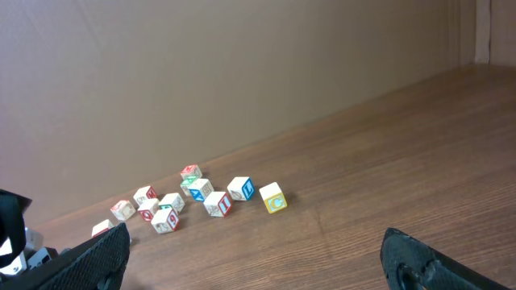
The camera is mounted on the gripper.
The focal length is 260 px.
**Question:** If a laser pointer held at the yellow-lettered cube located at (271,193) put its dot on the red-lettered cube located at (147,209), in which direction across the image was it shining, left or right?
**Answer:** Left

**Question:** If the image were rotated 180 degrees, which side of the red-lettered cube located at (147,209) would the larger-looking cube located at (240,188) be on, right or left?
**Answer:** Left

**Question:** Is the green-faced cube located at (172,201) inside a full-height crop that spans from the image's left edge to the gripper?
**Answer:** Yes

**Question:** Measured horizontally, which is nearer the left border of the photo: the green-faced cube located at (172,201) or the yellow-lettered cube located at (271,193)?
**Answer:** The green-faced cube

